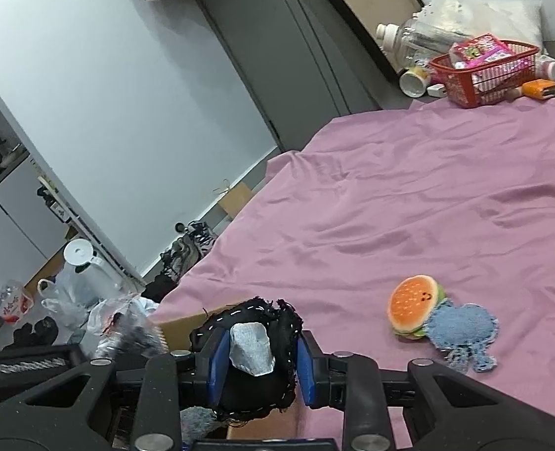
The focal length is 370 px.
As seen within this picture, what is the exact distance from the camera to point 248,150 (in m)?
1.678

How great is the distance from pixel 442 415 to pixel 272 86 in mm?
1604

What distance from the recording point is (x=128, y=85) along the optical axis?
125.8 cm

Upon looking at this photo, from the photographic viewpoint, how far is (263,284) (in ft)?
1.466

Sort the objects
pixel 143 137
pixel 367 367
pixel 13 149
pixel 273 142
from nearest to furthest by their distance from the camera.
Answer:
pixel 367 367, pixel 143 137, pixel 273 142, pixel 13 149

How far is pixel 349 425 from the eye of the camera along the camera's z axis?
0.062 m

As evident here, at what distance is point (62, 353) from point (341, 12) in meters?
0.792

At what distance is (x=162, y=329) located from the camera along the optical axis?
1.132 feet

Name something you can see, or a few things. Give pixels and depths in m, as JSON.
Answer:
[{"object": "orange burger-shaped plush", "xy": [413, 306], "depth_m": 0.290}]

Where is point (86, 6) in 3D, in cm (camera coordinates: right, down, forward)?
(-69.8, -83.4, 106.6)

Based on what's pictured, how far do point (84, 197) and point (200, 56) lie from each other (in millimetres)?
756

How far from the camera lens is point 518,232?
0.314 meters

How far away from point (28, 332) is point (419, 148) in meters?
2.053

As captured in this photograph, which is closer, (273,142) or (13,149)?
(273,142)

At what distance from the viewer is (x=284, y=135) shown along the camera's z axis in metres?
1.722

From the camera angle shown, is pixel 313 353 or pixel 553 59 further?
pixel 553 59

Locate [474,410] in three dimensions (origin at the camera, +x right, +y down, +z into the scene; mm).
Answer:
(41, 37, 61)

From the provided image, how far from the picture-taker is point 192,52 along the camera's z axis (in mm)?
1410
